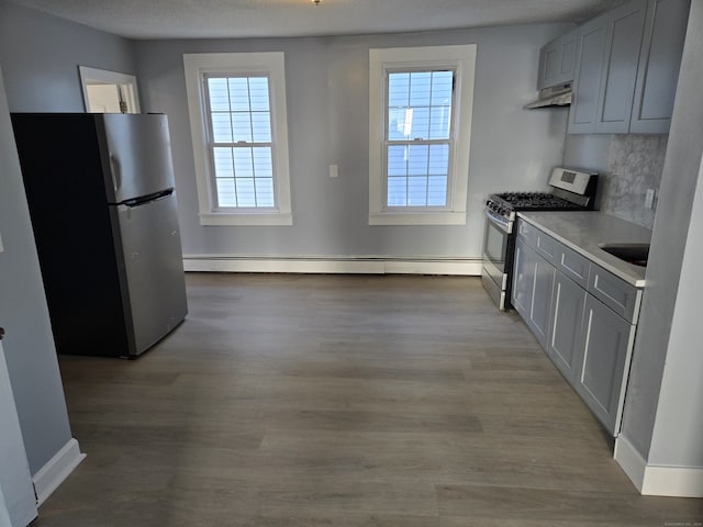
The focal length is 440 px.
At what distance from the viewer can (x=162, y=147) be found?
3246 millimetres

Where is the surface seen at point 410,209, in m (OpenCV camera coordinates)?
(0.62, -0.57, 4.70)

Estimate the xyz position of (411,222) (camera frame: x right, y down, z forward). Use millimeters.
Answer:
(632, -435, 4699)

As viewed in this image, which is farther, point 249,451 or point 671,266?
point 249,451

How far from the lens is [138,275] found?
3.06 metres

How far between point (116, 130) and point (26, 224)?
1160mm

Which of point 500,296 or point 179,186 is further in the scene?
point 179,186

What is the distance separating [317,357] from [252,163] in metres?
2.50

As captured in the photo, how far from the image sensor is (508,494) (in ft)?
6.25

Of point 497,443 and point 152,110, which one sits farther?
point 152,110

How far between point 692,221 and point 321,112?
354 centimetres

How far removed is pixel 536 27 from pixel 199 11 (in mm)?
2920

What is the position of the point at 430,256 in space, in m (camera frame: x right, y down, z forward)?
(0.85, -0.08, 4.80)

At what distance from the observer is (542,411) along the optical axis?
2482 millimetres

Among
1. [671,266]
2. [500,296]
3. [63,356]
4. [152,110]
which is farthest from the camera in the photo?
[152,110]

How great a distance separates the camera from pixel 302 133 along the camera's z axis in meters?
4.55

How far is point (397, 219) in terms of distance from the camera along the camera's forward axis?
470cm

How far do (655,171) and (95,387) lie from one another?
381 cm

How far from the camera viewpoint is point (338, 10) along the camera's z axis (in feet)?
11.0

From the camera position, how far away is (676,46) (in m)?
2.22

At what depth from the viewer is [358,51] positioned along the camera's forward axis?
4.28 m

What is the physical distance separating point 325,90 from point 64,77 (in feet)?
7.26

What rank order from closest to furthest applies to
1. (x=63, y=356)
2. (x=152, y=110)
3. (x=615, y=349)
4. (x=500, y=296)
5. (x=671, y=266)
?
(x=671, y=266)
(x=615, y=349)
(x=63, y=356)
(x=500, y=296)
(x=152, y=110)
